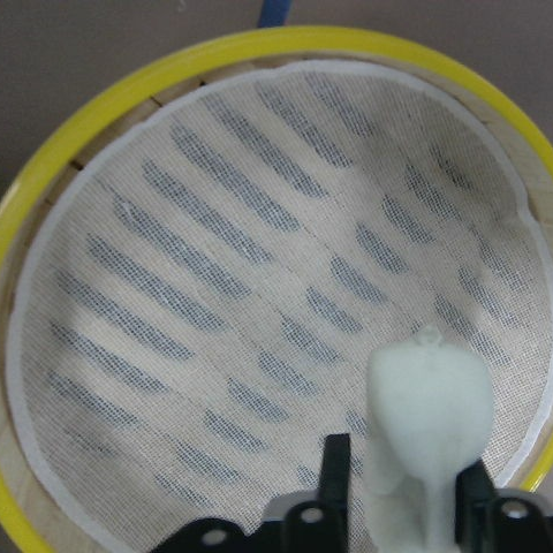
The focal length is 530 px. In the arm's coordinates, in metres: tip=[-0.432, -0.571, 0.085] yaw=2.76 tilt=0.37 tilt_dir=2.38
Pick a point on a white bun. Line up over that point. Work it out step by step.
White bun: pixel (429, 425)
Spot straight below the gripper: (398, 470)
Gap right in the image ≈ 0.007 m
Gap up in the image ≈ 0.018 m
Image right, in the arm's axes = (cos(yaw), sin(yaw)) = (cos(2.76), sin(2.76)) = (-0.928, 0.372)
Image up, in the arm's axes = (-sin(yaw), cos(yaw)) = (-0.372, -0.928)
Move = gap right × image right + gap up × image up = 0.007 × (-0.928, 0.372) + 0.018 × (-0.372, -0.928) = (-0.013, -0.014) m
Goal = tip + move = (-0.432, -0.571) + (-0.013, -0.014) = (-0.445, -0.585) m
Length of the move = √((-0.013)² + (-0.014)²) = 0.019 m
Lined up to begin with (within 0.02 m)? 0.019 < 0.02, so yes
